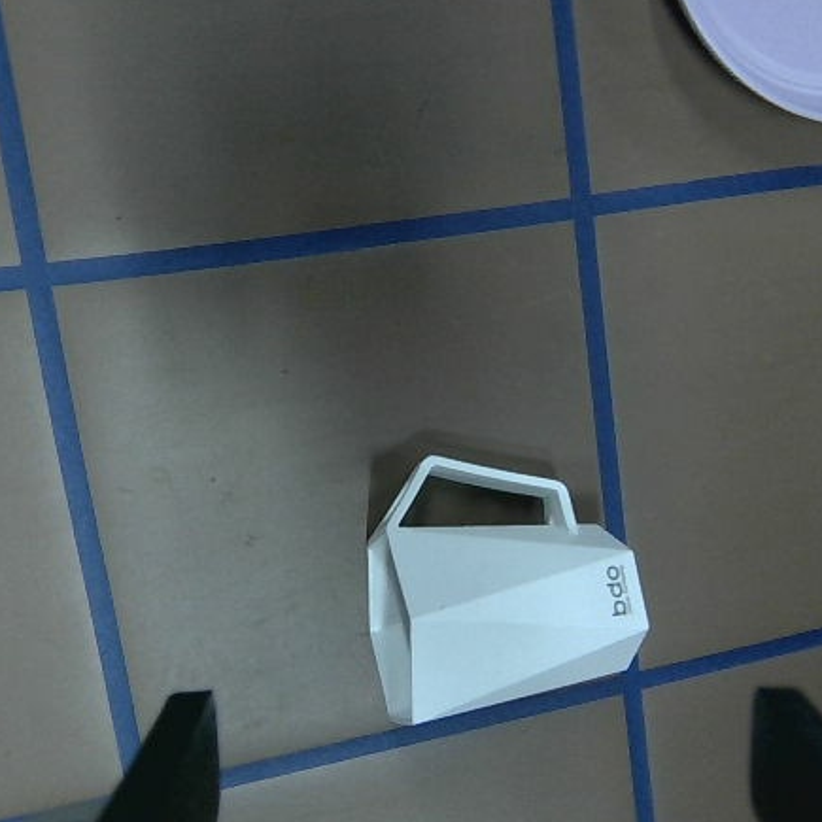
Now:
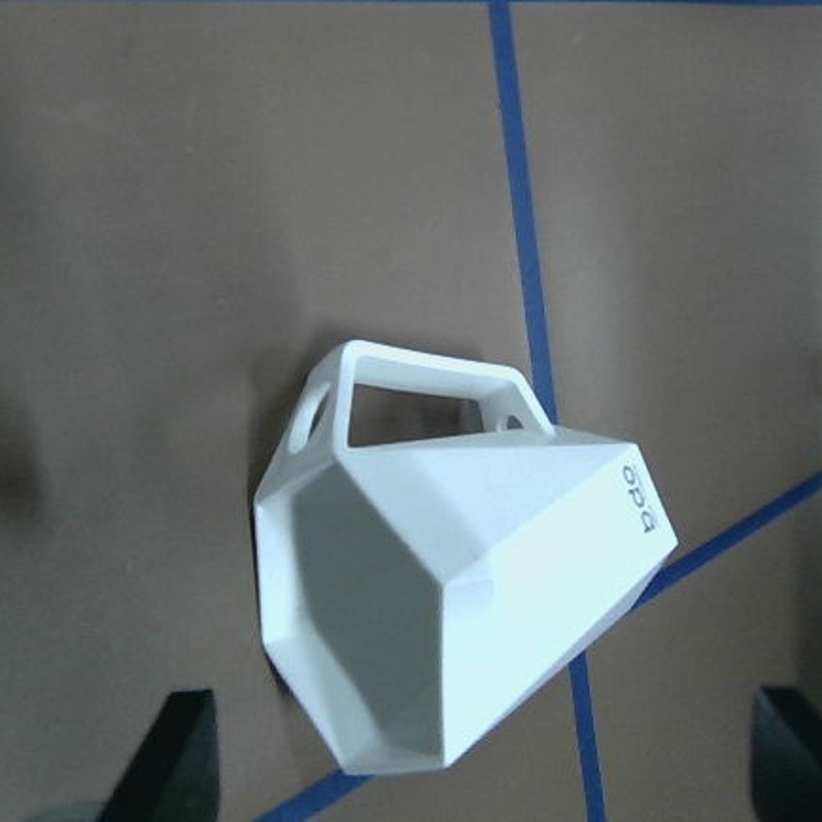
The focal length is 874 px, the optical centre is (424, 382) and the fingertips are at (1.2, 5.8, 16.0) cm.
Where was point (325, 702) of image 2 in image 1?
[387, 677]
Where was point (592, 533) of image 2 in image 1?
[556, 608]
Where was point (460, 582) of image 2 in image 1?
[425, 620]
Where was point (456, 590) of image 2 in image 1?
[421, 624]
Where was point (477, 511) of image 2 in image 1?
[461, 579]
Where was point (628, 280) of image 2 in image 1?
[706, 415]
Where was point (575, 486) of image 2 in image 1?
[554, 574]
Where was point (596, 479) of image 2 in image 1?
[577, 572]
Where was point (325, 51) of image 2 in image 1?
[436, 268]
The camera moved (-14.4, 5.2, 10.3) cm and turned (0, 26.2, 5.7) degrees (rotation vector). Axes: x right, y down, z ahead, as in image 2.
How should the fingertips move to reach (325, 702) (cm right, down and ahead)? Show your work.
Match in image 1: (387, 677)
Lens distortion: small
Without the rotation = (387, 677) rotated by (0, -26.2, -5.7) degrees = (-16, 739)
Parallax in x = -16 - 325 = -341 px
Pixels from centre = -16 - 424 = -440 px
Depth = (focal length * move right - pixels from centre * move ahead) / parallax = (874 * (-14.4) - (-440) * 10.3) / (-341) = (-12585.6 - (-4532)) / (-341) = -8053.6 / (-341) = 23.6 cm
Right of the camera = (x - centre x) * depth / focal length = (325 - 424) * 23.6 / 874 = -2.7 cm
Down from the camera = (y - centre y) * depth / focal length = (702 - 382) * 23.6 / 874 = 8.6 cm
From the fingertips = (right, down, depth) - fingertips = (-2.7, 8.6, 23.6) - (1.2, 5.8, 16.0) = (-3.9, 2.8, 7.6) cm
Between the fingers? no
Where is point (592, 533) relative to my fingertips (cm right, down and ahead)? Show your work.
Match in image 1: (556, 608)
Lens distortion: small
Without the rotation = (556, 608) rotated by (0, -26.2, -5.7) degrees = (171, 621)
Parallax in x = 171 - 592 = -421 px
Pixels from centre = 171 - 424 = -253 px
Depth = (focal length * move right - pixels from centre * move ahead) / parallax = (874 * (-14.4) - (-253) * 10.3) / (-421) = (-12585.6 - (-2605.9)) / (-421) = -9979.7 / (-421) = 23.7 cm
Right of the camera = (x - centre x) * depth / focal length = (592 - 424) * 23.7 / 874 = 4.6 cm
Down from the camera = (y - centre y) * depth / focal length = (533 - 382) * 23.7 / 874 = 4.1 cm
From the fingertips = (right, down, depth) - fingertips = (4.6, 4.1, 23.7) - (1.2, 5.8, 16.0) = (3.4, -1.7, 7.7) cm
Between the fingers? no
